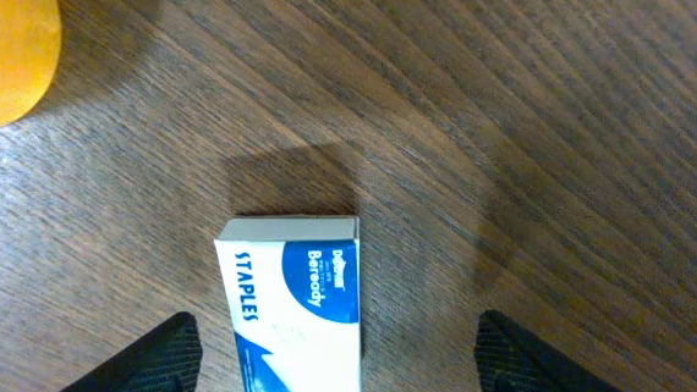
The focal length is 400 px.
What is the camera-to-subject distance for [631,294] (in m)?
0.108

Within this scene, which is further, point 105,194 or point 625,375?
point 625,375

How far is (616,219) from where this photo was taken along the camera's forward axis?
10.0 centimetres

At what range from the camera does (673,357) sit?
0.117 m

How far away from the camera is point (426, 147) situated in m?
0.092

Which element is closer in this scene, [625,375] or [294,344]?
[294,344]

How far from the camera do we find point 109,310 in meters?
0.107

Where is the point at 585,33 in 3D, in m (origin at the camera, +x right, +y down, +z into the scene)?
(0.050, -0.035, 0.084)

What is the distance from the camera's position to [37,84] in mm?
80

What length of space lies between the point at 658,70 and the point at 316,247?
8.4 centimetres

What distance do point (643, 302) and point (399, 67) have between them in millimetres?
93

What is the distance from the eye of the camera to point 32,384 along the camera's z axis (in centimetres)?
11.5

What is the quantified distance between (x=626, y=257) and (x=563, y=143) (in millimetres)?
38

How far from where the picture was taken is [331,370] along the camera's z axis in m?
0.093

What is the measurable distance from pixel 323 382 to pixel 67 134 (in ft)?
0.272

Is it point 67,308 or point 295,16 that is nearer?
point 295,16

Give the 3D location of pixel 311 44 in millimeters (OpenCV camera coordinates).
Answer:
(-8, -32, 83)

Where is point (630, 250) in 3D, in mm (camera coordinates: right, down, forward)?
(73, 14, 103)

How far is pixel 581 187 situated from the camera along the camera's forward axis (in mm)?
97

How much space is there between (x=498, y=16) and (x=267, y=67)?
5.0 cm
